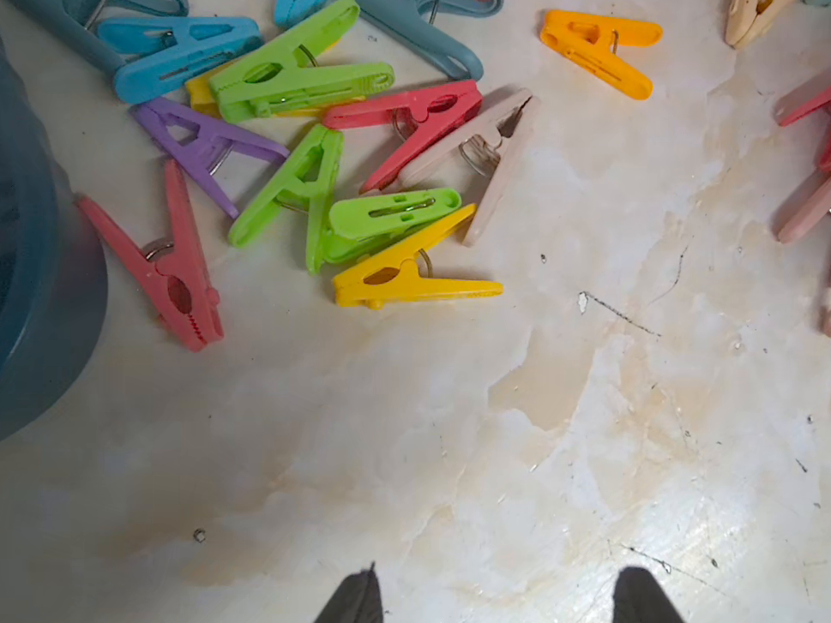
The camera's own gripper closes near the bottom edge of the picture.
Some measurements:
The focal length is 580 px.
> What does the arm have to do, in the gripper's frame, to bring its fingertips to the yellow clothespin seen at (382, 278) (centimetres)?
About 3cm to the left, 0cm up and 11cm forward.
